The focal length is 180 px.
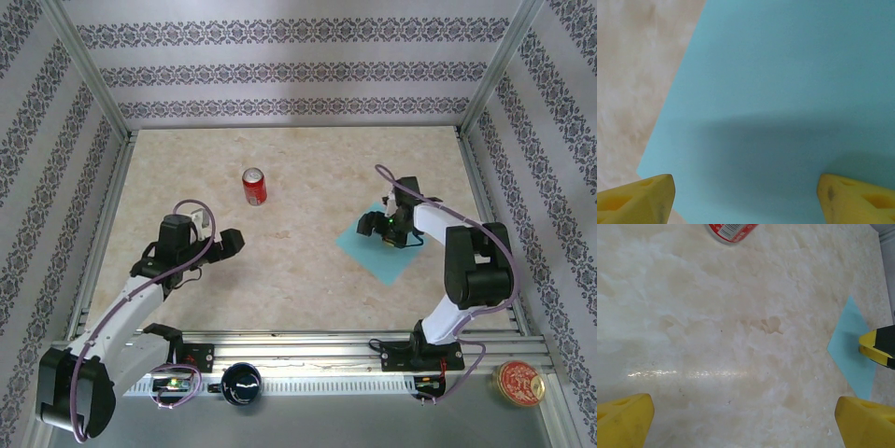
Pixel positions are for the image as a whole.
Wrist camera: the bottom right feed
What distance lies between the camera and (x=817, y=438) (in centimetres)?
29.4

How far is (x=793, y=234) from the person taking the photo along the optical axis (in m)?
0.342

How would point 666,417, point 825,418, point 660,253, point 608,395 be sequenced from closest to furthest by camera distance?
point 608,395, point 666,417, point 660,253, point 825,418

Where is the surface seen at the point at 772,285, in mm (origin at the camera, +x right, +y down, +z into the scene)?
(46, -81, 285)

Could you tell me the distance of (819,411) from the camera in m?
0.308

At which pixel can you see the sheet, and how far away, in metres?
(848, 354), 0.400 metres

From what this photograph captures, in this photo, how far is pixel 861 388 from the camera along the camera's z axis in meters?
0.411

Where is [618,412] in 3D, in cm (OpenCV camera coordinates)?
(-4.9, 2.9, 7.1)

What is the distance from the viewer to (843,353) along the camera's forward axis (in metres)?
0.388

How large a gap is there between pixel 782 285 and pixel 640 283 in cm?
21.0

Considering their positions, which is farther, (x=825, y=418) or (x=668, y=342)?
(x=825, y=418)

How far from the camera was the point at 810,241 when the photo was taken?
1.234ft

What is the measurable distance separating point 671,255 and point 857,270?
1.676 feet

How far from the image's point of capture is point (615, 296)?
16.1 centimetres

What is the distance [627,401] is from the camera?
81mm

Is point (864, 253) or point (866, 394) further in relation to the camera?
point (864, 253)

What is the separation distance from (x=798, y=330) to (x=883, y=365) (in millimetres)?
251

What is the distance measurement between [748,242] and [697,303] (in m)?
0.134
